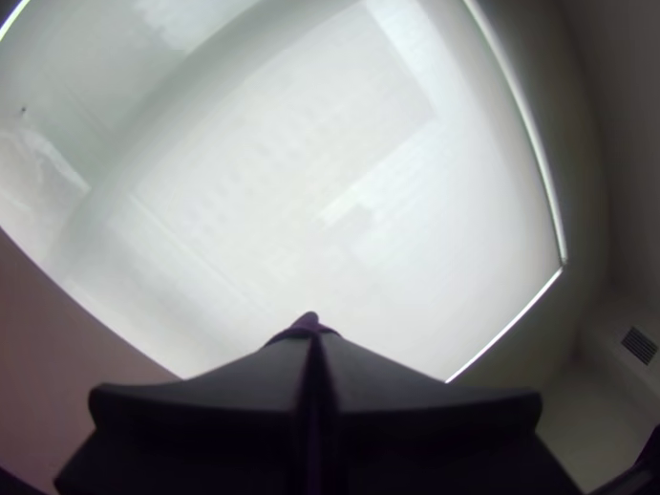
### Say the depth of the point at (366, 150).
76.9 cm.

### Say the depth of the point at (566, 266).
117.8 cm.

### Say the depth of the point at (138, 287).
71.5 cm.

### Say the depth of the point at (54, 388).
37.1 cm.

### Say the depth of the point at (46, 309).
46.2 cm.

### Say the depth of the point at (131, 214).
64.9 cm.

